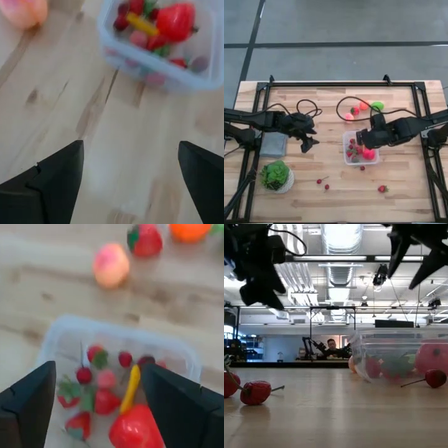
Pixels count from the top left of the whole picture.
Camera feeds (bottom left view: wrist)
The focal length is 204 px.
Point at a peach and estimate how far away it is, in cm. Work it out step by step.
Position in the image: (110, 264)
Edges: (111, 243), (111, 288)
Apparent size = 288 - 243 = 45 px
True size ≈ 6.0 cm
Depth = focal length · true size / apparent size = 204 · 6.0 / 45 = 27.2 cm
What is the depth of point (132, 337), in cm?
28.2
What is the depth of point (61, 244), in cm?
34.8
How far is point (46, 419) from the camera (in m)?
0.09
